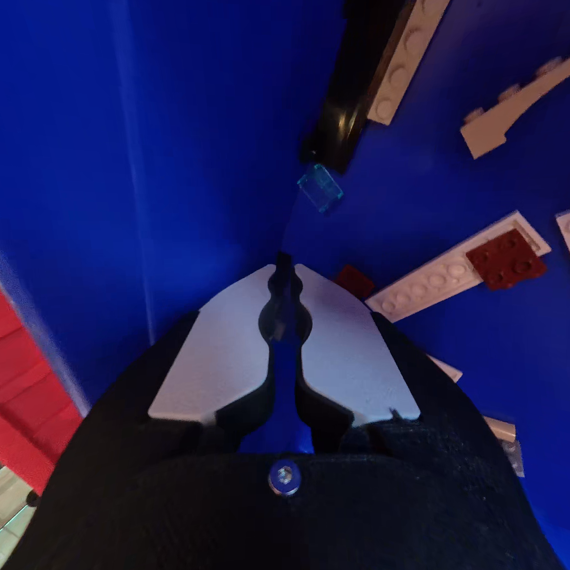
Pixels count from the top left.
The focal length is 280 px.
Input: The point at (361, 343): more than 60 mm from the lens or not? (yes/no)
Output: Yes.
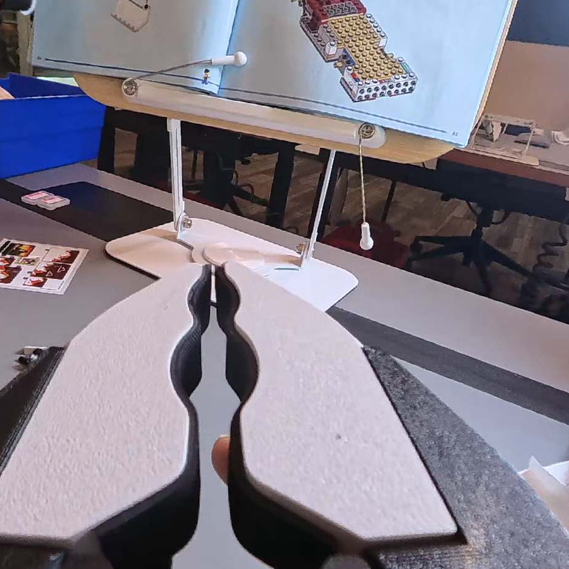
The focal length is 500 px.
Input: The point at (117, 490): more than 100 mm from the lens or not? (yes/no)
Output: No.
